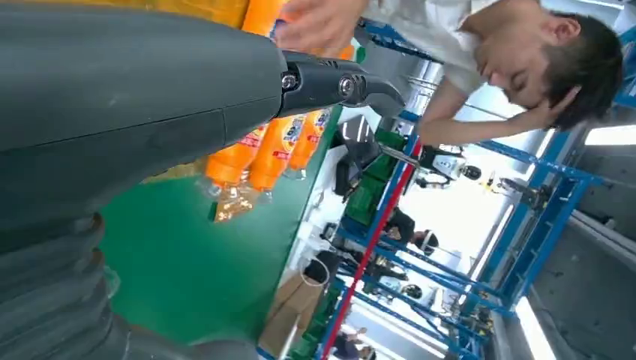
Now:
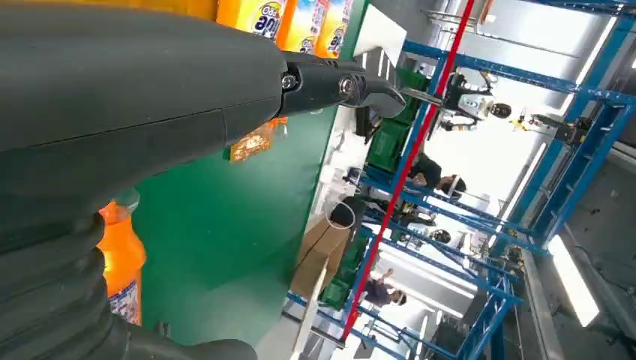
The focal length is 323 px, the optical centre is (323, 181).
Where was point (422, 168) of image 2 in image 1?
[397, 222]
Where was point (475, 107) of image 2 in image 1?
[448, 167]
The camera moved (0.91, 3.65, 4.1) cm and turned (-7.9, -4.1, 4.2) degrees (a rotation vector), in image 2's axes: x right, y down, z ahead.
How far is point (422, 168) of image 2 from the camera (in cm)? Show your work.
Same point in image 1: (397, 222)
Lens distortion: small
Corrected for the turn = (397, 222) rotated by (7.9, 4.1, -4.2) degrees = (422, 171)
Parallax in y = 171 - 168 = 3 px, too small to triangulate
Depth ≈ 270.1 cm
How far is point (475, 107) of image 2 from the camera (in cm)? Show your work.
Same point in image 1: (448, 167)
Lens distortion: small
Corrected for the turn = (448, 167) rotated by (7.9, 4.1, -4.2) degrees = (475, 110)
Parallax in y = 110 - 107 = 3 px, too small to triangulate
Depth ≈ 358.1 cm
